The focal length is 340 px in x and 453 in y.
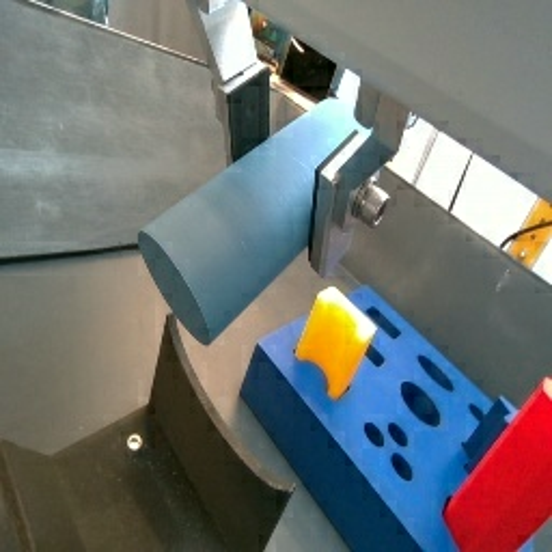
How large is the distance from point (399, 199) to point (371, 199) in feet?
1.606

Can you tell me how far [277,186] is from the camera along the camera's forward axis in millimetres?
116

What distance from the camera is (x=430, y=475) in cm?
26.6

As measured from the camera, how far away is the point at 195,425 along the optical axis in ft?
0.735

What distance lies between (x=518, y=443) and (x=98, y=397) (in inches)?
11.45

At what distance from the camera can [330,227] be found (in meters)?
0.116

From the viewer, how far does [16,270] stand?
30.8 centimetres

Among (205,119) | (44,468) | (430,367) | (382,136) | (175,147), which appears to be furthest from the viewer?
(205,119)

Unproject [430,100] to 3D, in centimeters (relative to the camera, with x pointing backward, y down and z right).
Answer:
(-6.6, -2.6, 3.2)

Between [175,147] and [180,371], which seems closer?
[180,371]

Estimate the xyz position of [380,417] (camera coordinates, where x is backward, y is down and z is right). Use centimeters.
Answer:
(-28.9, 9.2, 9.6)

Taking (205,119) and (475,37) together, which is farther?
(205,119)

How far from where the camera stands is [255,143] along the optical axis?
14.2 cm

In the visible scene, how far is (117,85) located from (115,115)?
0.105 feet

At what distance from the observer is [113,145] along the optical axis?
395mm

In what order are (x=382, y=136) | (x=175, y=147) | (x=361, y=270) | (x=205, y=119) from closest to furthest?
(x=382, y=136), (x=175, y=147), (x=205, y=119), (x=361, y=270)

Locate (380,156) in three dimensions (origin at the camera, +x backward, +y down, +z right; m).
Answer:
(-0.107, -0.029, 0.035)

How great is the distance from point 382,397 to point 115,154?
355 mm

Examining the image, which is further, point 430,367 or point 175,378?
point 430,367

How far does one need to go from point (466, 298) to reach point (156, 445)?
0.462 meters

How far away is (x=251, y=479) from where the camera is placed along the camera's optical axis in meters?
0.196

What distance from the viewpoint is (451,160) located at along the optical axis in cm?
148.3

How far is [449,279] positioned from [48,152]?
1.771ft
